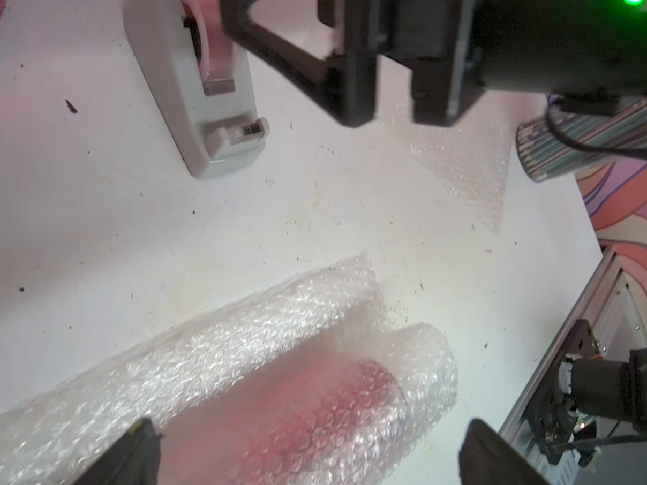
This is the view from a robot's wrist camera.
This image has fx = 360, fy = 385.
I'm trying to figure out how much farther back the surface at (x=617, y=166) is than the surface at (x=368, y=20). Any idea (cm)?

In this image, the surface at (x=617, y=166) is behind the surface at (x=368, y=20) by roughly 49.2 cm.

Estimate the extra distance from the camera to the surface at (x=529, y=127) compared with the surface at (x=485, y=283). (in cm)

The additional distance from the camera to the surface at (x=529, y=127), beyond the surface at (x=485, y=283), is 8.4 cm.

